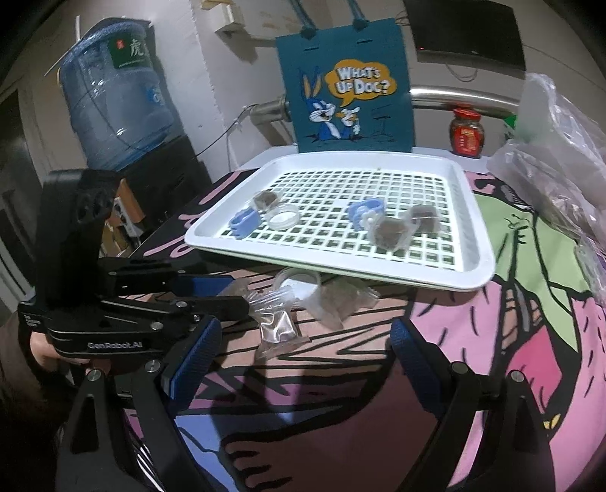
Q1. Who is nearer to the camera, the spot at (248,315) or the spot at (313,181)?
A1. the spot at (248,315)

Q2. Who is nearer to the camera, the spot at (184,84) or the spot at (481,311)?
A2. the spot at (481,311)

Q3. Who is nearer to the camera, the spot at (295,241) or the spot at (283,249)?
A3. the spot at (283,249)

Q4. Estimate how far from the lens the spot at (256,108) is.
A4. about 21.8 inches

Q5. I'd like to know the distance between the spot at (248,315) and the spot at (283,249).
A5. about 2.4 inches

